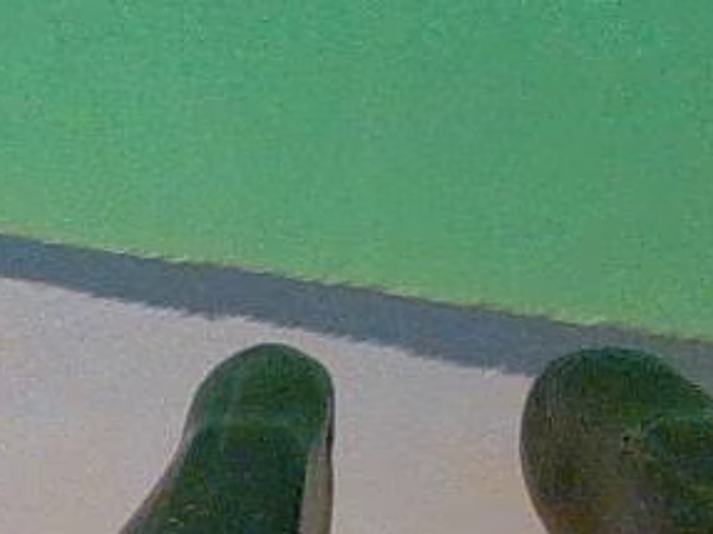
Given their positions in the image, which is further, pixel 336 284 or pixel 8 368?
pixel 8 368

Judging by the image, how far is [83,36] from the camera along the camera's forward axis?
0.664 ft

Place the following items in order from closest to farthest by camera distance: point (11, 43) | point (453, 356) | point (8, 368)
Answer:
point (11, 43) → point (453, 356) → point (8, 368)

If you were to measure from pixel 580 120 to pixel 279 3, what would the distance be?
5.9cm

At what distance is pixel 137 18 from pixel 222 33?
0.056ft

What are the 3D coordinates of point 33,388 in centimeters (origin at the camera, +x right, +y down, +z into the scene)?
(-9.9, 3.8, 30.7)

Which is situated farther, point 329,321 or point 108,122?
point 329,321

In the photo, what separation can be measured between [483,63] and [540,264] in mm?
48

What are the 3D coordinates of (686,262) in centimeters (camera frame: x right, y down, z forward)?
(6.6, -0.1, 20.2)

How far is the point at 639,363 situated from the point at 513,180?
10.9 cm

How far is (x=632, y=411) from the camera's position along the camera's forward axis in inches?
3.22

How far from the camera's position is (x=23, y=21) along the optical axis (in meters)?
0.204

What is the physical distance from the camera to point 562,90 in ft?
0.603

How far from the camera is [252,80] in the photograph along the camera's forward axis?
0.199m

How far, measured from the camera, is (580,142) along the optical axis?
0.621 feet

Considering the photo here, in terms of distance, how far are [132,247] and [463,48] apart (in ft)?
0.325

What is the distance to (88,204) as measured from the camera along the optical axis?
0.772 ft

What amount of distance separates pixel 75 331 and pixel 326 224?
0.327 ft

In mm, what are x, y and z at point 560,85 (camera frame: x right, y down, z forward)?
(37, -32, 183)

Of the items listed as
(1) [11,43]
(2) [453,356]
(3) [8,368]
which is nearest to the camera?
(1) [11,43]

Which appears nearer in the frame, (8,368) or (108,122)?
(108,122)

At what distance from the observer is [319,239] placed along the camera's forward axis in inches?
8.76

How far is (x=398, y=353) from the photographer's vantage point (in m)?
0.251
